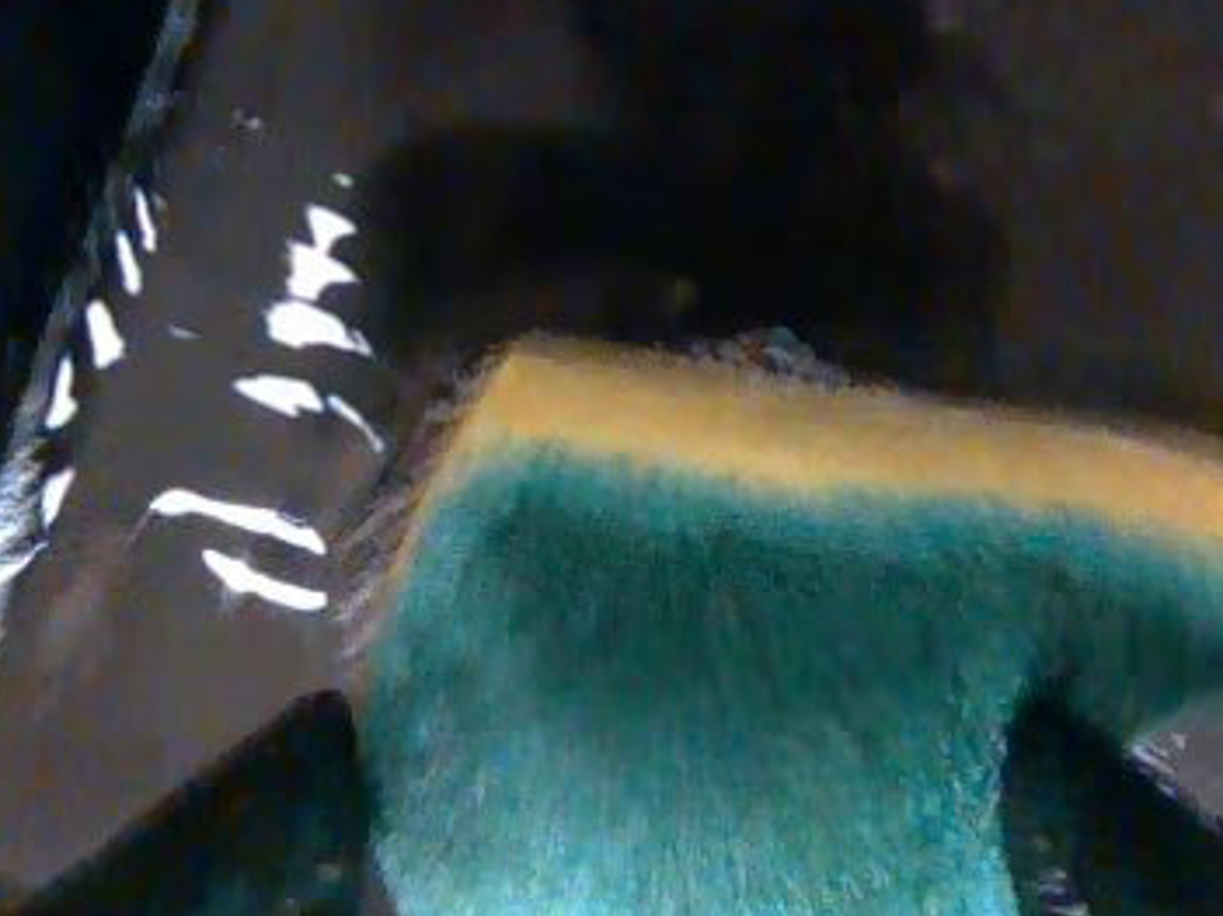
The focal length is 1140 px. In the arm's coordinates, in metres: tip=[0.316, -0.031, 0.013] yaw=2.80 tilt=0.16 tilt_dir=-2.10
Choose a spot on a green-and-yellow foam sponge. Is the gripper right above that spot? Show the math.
Green-and-yellow foam sponge: pixel (820, 597)
Going straight down, the gripper lands at: (674, 758)
Gap right in the image ≈ 0.010 m
Gap up in the image ≈ 0.019 m
Image right, in the arm's axes = (cos(yaw), sin(yaw)) = (cos(2.80), sin(2.80)) = (-0.942, 0.335)
Image up, in the arm's axes = (-sin(yaw), cos(yaw)) = (-0.335, -0.942)
Move = gap right × image right + gap up × image up = 0.010 × (-0.942, 0.335) + 0.019 × (-0.335, -0.942) = (-0.016, -0.015) m
Target = tip + move = (0.316, -0.031) + (-0.016, -0.015) = (0.300, -0.046) m
Distance to move = √((-0.016)² + (-0.015)²) = 0.022 m
Lined up (within 0.02 m)? 0.022 ≥ 0.02, so no
